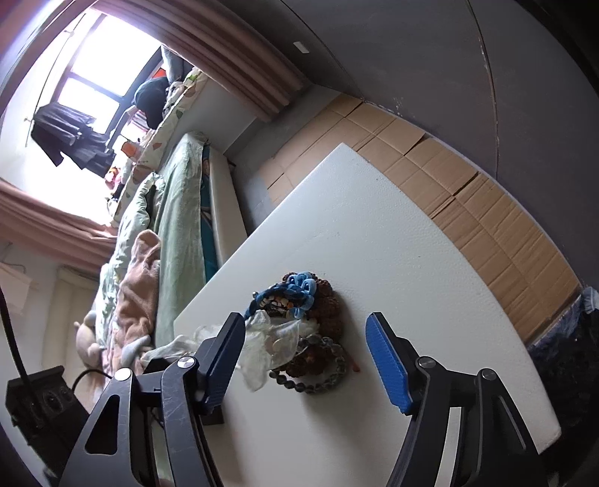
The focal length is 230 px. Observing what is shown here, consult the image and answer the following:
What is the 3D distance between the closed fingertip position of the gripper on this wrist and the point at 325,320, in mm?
56

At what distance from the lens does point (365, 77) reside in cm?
67.8

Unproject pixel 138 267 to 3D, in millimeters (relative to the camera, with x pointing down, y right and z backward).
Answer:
(26, -475, -545)

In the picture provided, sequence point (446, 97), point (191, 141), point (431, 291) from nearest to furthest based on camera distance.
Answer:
point (431, 291), point (446, 97), point (191, 141)

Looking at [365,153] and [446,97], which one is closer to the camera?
[446,97]

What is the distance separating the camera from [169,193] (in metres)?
0.82

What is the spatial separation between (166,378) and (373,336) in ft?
0.29

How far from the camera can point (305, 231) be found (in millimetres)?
248

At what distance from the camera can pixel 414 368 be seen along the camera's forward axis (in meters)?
0.07

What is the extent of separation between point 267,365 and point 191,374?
0.09 m

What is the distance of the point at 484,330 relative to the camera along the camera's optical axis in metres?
0.11

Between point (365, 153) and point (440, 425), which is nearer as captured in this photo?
point (440, 425)

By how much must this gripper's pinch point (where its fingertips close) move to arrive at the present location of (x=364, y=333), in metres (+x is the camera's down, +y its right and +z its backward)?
(0.023, 0.047, -0.042)

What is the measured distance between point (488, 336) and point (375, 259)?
4.33 inches

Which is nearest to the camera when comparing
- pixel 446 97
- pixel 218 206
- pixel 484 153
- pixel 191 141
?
pixel 446 97

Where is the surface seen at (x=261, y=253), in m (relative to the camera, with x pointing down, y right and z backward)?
(-0.006, -0.053, -0.287)

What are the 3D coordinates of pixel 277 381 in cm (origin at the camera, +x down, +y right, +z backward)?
(10.9, -2.2, -18.4)

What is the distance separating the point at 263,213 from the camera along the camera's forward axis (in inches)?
43.32

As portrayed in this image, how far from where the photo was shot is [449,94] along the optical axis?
0.38 meters

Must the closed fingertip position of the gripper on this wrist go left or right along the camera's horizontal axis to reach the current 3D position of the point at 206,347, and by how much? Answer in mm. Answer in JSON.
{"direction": "left", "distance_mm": 42}

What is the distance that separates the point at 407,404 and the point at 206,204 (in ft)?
3.17

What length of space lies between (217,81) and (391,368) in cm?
153.3

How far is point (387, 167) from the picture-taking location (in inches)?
28.73

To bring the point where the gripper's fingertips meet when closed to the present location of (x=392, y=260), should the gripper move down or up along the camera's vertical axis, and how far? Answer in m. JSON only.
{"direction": "up", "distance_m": 0.035}

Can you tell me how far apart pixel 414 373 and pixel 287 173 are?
3.707ft

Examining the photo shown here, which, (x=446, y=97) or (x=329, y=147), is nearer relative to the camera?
(x=446, y=97)

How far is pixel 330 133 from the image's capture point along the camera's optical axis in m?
0.99
